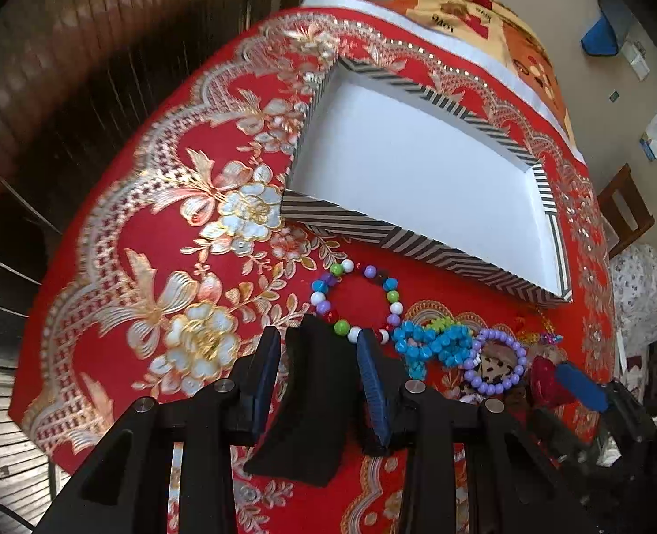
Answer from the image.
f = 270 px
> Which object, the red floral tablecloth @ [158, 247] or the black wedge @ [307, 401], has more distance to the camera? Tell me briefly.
The red floral tablecloth is more distant.
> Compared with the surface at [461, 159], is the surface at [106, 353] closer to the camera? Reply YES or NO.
YES
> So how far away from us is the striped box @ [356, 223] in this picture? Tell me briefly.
About 0.183 meters from the camera.
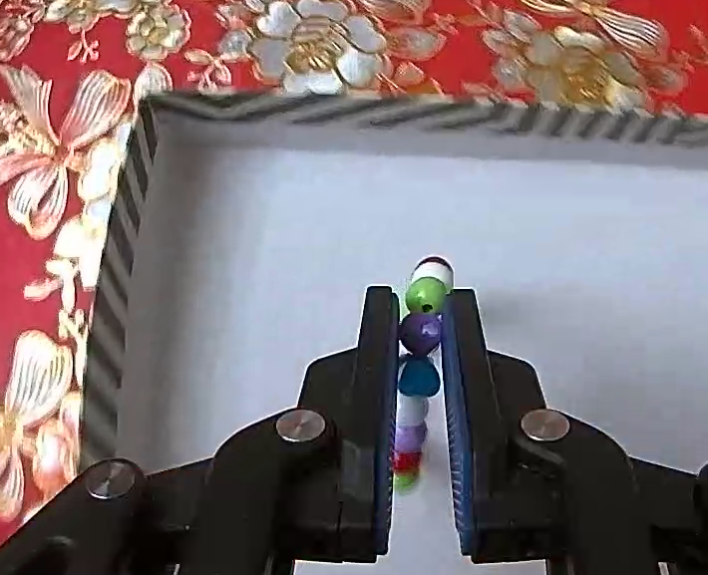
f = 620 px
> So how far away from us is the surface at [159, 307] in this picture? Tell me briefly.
About 0.187 meters from the camera.
